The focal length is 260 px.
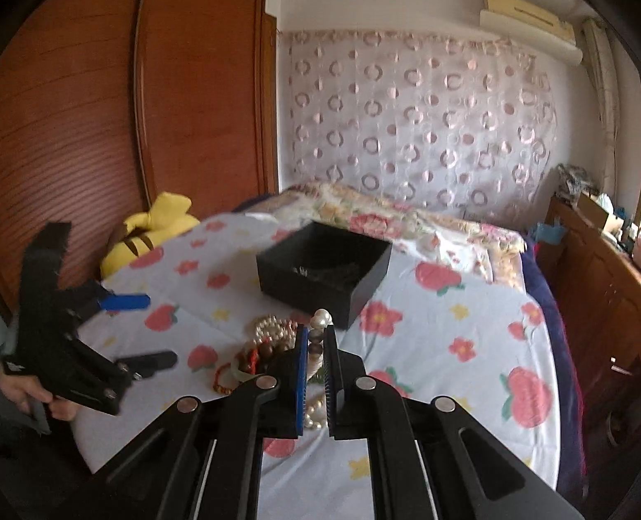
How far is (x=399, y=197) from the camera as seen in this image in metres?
2.06

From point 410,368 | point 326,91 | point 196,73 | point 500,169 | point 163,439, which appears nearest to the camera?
point 163,439

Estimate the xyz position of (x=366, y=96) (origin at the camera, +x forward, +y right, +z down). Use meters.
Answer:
(1.738, 0.377, -1.335)

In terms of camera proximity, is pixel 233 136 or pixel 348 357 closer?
pixel 348 357

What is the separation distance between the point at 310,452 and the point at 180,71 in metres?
1.19

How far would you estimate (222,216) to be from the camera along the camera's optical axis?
55.4 centimetres

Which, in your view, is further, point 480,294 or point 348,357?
point 480,294

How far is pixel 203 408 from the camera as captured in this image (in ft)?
0.21

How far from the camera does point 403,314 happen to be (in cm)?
29.5

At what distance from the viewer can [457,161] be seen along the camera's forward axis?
1.69 meters

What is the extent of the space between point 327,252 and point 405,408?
325 mm

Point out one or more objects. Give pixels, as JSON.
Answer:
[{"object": "long pearl necklace", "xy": [320, 320]}]

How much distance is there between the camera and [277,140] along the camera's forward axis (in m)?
2.26

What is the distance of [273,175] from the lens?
7.904 feet

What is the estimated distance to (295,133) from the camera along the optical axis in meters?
2.15

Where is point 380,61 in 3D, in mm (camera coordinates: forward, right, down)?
(1532, 480, -1589)

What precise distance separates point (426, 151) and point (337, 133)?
0.76 metres

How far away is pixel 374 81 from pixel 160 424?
2.23 meters
